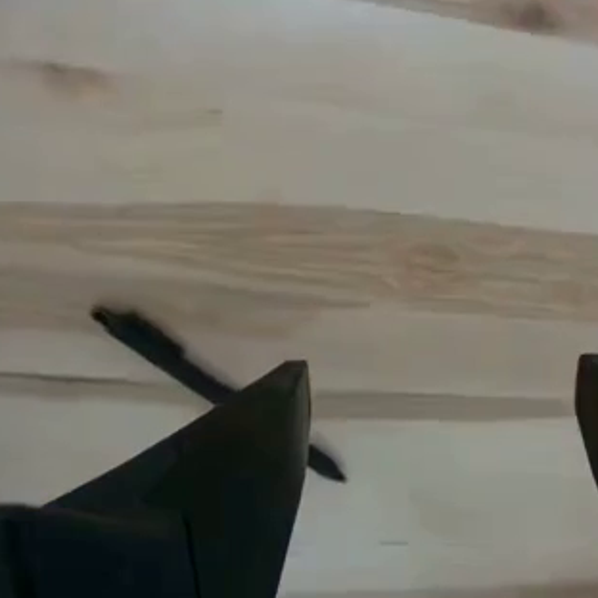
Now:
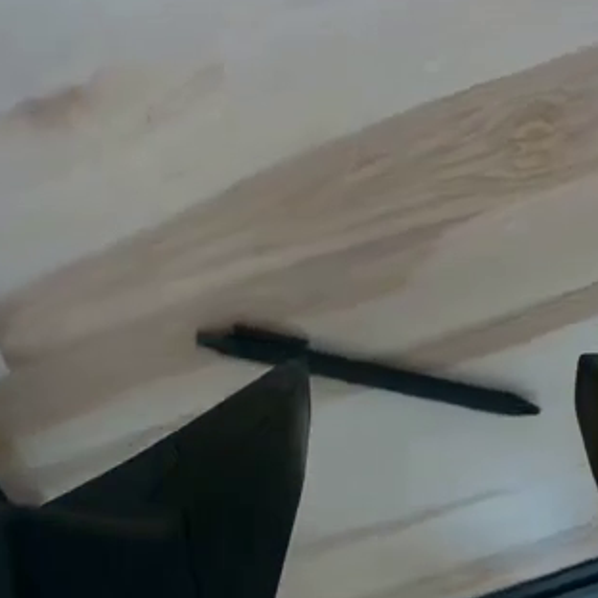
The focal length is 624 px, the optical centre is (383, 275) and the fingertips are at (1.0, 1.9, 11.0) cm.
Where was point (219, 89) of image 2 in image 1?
[213, 127]
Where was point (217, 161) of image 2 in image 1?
[182, 179]
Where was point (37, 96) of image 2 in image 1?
[60, 63]
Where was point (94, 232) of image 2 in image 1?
[48, 188]
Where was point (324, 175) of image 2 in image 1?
[261, 227]
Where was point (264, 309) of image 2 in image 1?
[159, 309]
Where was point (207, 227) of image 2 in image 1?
[147, 225]
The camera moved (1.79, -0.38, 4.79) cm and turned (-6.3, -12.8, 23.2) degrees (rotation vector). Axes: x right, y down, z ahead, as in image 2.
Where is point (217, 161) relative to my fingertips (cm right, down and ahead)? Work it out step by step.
Same point in image 1: (182, 179)
Lens distortion: small
With the camera's turn undone = (182, 179) rotated by (6.3, 12.8, -23.2) degrees = (289, 173)
Disparity in x = 289 - 217 = 72 px
Pixels from centre = 289 - 383 = -94 px
Depth = (focal length * move right - pixels from centre * move ahead) / disparity = (624 * 1.79 - (-94) * 4.79) / 72 = (1116.96 - (-450.26)) / 72 = 1567.22 / 72 = 21.8 cm
Right of the camera = (x - centre x) * depth / focal length = (217 - 383) * 21.8 / 624 = -5.8 cm
Down from the camera = (y - centre y) * depth / focal length = (161 - 275) * 21.8 / 624 = -4.0 cm
Offset = (right, down, depth) - fingertips = (-5.8, -4.0, 21.8) - (1.0, 1.9, 11.0) = (-6.8, -5.9, 10.8) cm
Would closing now pinch that exact spot? no
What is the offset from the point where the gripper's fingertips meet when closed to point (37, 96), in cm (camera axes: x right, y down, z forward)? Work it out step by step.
Same point in image 1: (60, 63)
Lens distortion: small
With the camera's turn undone = (60, 63) rotated by (6.3, 12.8, -23.2) degrees = (146, 121)
Disparity in x = 146 - 37 = 109 px
Pixels from centre = 146 - 383 = -237 px
Depth = (focal length * move right - pixels from centre * move ahead) / disparity = (624 * 1.79 - (-237) * 4.79) / 109 = (1116.96 - (-1135.23)) / 109 = 2252.19 / 109 = 20.7 cm
Right of the camera = (x - centre x) * depth / focal length = (37 - 383) * 20.7 / 624 = -11.5 cm
Down from the camera = (y - centre y) * depth / focal length = (96 - 275) * 20.7 / 624 = -5.9 cm
Offset = (right, down, depth) - fingertips = (-11.5, -5.9, 20.7) - (1.0, 1.9, 11.0) = (-12.5, -7.8, 9.7) cm
Would closing now pinch that exact spot? no
